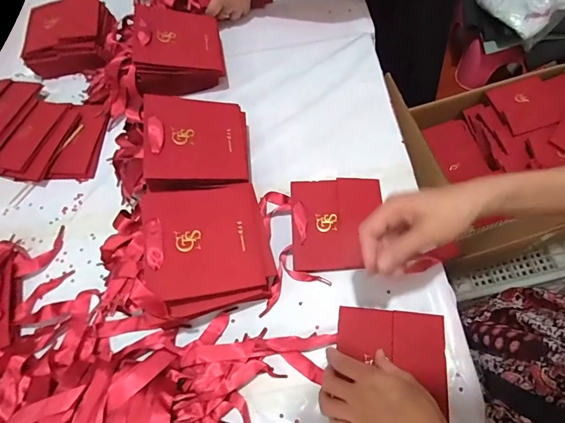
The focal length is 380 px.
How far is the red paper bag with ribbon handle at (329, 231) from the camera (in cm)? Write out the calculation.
Endpoints: (338, 178), (338, 271)
True size ≈ 13.8 cm
Size in pixels = 271 - 178 = 93 px
Distance from the camera = focal length * true size / size in pixels = 380 * 13.8 / 93 = 56.4 cm
